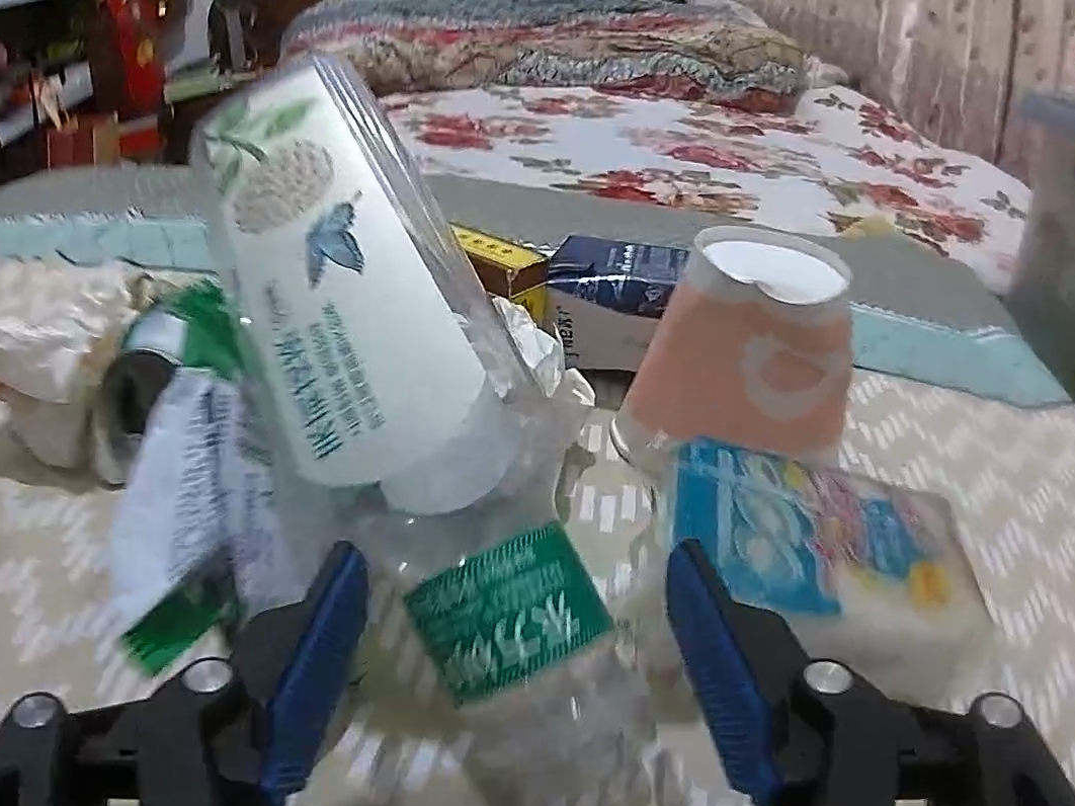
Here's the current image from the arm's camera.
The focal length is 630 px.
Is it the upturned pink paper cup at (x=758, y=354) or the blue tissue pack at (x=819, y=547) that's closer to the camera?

The blue tissue pack

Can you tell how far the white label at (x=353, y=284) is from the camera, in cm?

12.6 cm

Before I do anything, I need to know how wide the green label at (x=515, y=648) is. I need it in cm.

3.7 cm

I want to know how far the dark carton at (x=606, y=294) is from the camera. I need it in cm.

22.9 cm

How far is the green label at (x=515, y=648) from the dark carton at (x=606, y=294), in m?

0.149 m

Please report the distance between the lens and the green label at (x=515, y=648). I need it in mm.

114 mm

